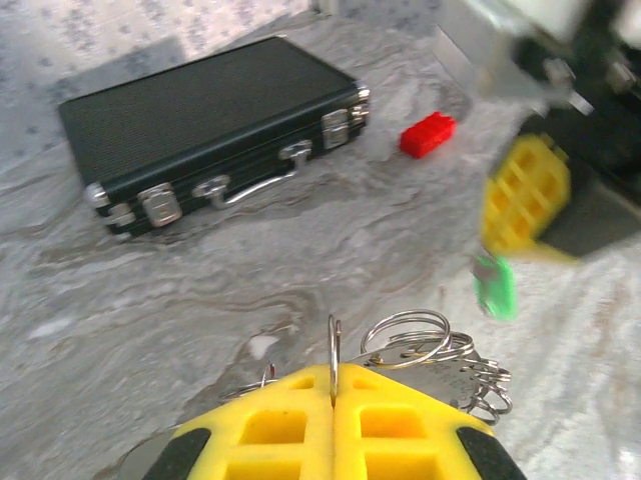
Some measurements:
Ignoring left-right and up-down, how far ahead of the fingers along the approach axis is the red brick, in inches? Number only.
14.9
